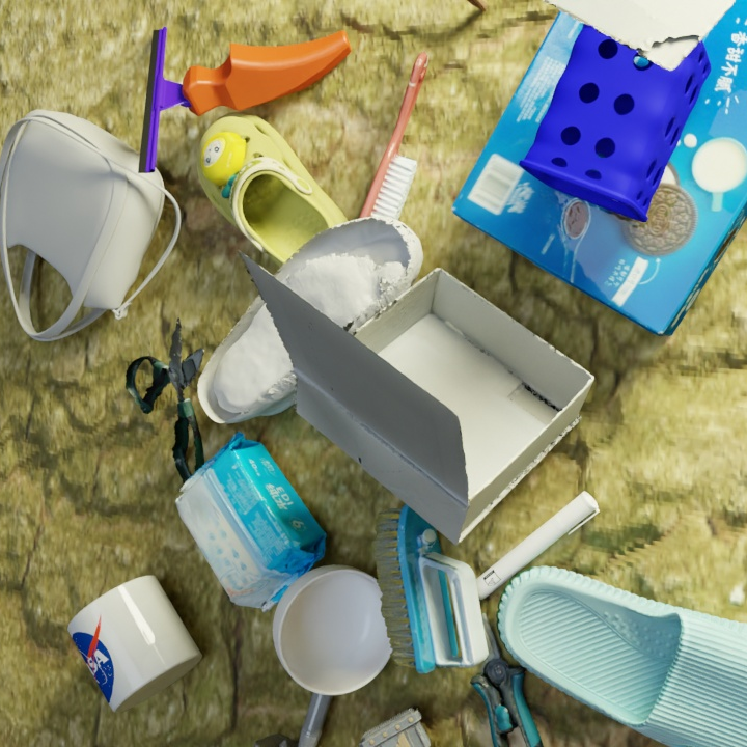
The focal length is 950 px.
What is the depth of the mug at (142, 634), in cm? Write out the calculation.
Edge pixels: (104, 593), (161, 690)
Physical span across the view ≈ 10.8 cm
Span in the image = sqrt((161 - 104)^2 + (690 - 593)^2) = 113 px
Distance from the camera = focal length * physical span / span in the image = 950 * 10.8 / 113 = 90.8 cm
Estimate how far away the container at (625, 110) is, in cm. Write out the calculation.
Edge pixels: (698, 34), (620, 216)
Physical span across the view ≈ 13.4 cm
Span in the image = sqrt((698 - 620)^2 + (216 - 34)^2) = 198 px
Distance from the camera = focal length * physical span / span in the image = 950 * 13.4 / 198 = 64.3 cm
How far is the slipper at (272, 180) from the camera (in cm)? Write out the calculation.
Edge pixels: (211, 123), (306, 242)
Physical span across the view ≈ 13.5 cm
Span in the image = sqrt((306 - 211)^2 + (242 - 123)^2) = 152 px
Distance from the camera = focal length * physical span / span in the image = 950 * 13.5 / 152 = 84.4 cm
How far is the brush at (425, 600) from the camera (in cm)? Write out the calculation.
Edge pixels: (408, 506), (440, 666)
Physical span across the view ≈ 13.5 cm
Span in the image = sqrt((440 - 408)^2 + (666 - 506)^2) = 163 px
Distance from the camera = focal length * physical span / span in the image = 950 * 13.5 / 163 = 78.7 cm
